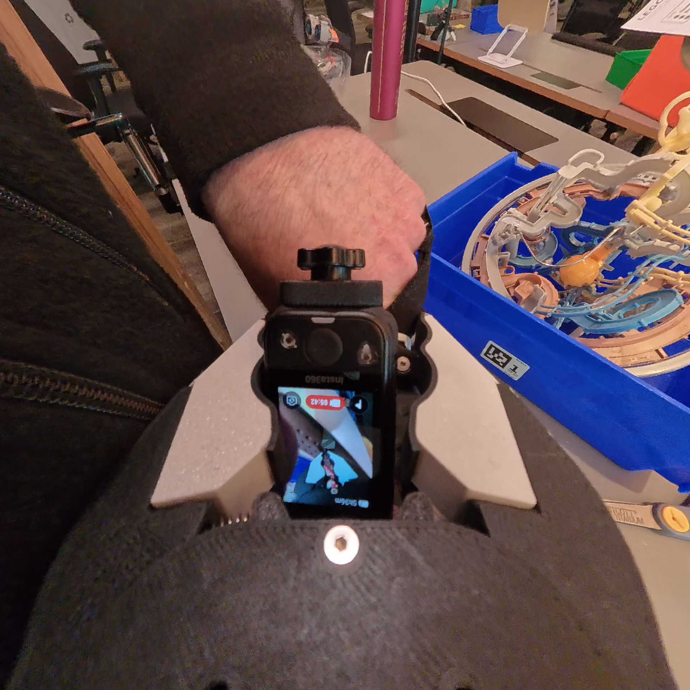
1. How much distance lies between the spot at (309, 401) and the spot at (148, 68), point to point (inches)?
The distance is about 6.0 in.
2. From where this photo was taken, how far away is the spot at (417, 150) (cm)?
55.7 cm, roughly.
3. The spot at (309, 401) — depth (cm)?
The camera is 8.8 cm from the spot at (309, 401).
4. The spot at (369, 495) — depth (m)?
About 0.090 m from the camera.
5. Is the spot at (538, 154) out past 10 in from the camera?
yep
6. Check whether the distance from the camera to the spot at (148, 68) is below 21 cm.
yep
